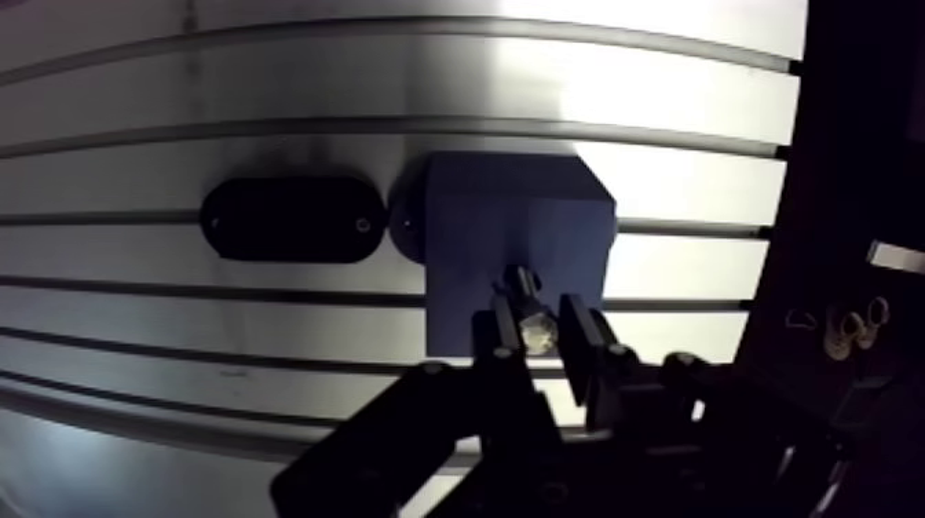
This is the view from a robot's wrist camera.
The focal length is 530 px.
Width-wise, the black fixture comes in at 4.5 centimeters.
The depth of the blue block is 20.5 centimeters.
